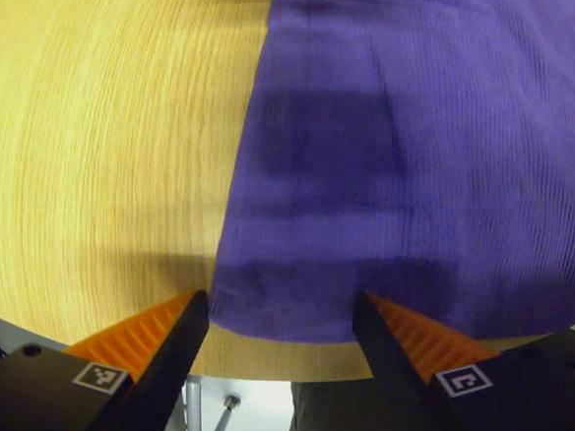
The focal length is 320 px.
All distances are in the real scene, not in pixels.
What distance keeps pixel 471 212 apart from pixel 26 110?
28.4cm

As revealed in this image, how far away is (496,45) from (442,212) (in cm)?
13.0

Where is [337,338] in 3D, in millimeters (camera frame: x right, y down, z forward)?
(25, 71, 148)

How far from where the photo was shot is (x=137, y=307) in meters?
0.156

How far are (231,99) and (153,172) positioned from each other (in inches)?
2.36

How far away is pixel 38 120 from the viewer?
15.0 centimetres

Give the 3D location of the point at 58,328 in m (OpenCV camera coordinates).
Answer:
(-0.149, 0.092, 0.156)

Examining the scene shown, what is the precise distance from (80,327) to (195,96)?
0.174 metres

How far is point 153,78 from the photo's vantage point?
0.151 meters

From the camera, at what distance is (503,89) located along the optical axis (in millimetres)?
139

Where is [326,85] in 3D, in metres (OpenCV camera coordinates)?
(0.020, -0.074, 0.146)

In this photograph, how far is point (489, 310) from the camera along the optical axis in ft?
0.460

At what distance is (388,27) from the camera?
0.469 ft

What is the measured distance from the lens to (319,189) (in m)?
0.146

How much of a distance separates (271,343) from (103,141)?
0.510ft

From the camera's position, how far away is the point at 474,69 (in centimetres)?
14.1

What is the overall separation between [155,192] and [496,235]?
0.181 m

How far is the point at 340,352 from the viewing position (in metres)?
0.156
